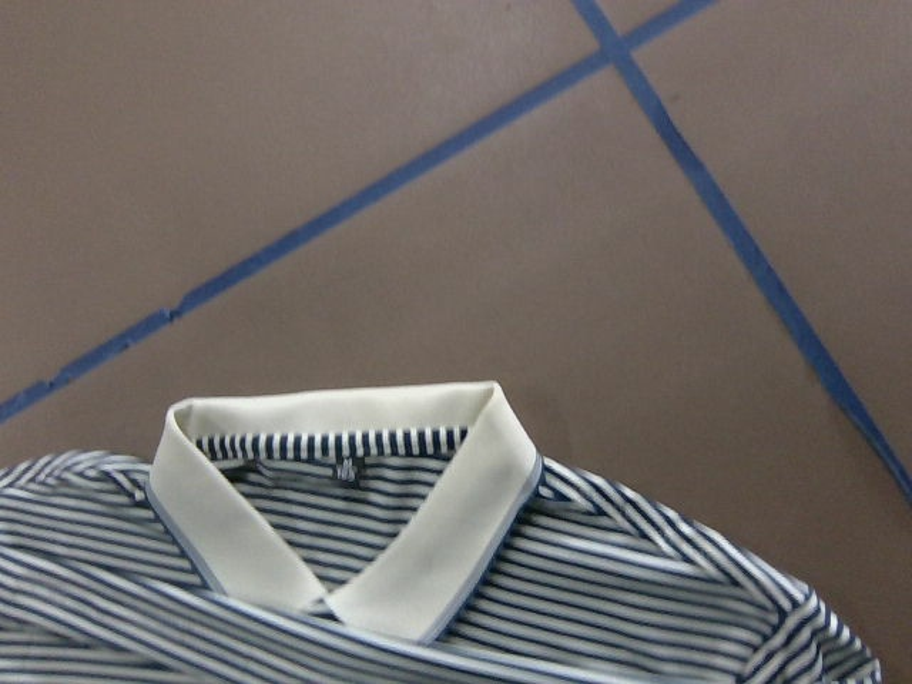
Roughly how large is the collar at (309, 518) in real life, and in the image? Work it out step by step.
Actual span ~ 17.0 cm
Edge pixels: (167, 527), (519, 507)
Span in the image = sqrt((519 - 167)**2 + (527 - 507)**2) = 353 px
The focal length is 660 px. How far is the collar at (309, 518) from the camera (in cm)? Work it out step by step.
Distance = focal length * actual span / span in the image = 660 * 17.0 / 353 = 31.8 cm
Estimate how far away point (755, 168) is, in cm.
31.1
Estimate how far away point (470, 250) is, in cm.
32.7
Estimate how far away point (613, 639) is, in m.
0.286
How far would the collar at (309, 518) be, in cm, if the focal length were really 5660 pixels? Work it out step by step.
Distance = focal length * actual span / span in the image = 5660 * 17.0 / 353 = 272.6 cm
